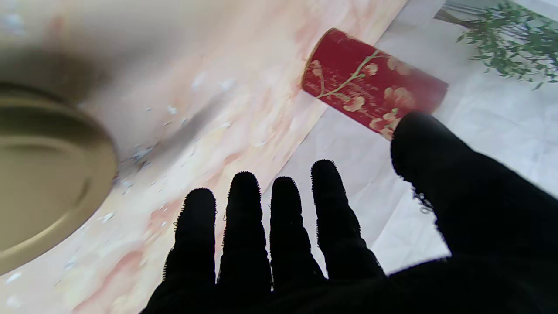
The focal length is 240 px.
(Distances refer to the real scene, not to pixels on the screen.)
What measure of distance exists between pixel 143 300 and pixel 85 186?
259mm

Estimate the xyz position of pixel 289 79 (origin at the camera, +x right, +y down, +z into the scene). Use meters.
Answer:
(0.008, -0.102, 0.326)

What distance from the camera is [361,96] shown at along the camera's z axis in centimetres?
31.2

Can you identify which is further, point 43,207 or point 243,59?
point 243,59

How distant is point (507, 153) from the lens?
19.95 inches

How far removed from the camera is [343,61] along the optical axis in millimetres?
317

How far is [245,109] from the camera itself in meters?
0.268

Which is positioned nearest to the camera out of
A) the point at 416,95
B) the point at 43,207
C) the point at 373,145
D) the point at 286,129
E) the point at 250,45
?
the point at 43,207

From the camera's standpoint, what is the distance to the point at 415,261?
1.374 feet

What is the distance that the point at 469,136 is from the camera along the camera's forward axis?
1.746 ft

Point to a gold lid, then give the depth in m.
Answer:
(44, 183), 0.104 m

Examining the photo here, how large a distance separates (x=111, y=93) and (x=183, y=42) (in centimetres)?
5.4

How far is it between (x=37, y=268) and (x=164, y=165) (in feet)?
0.327

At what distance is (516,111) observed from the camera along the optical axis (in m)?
0.549

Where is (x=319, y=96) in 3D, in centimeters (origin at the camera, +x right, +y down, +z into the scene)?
(5.4, -8.5, 35.4)

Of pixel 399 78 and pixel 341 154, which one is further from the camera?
pixel 341 154

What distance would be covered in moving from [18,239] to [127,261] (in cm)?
13.8

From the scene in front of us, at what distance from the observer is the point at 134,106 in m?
0.147
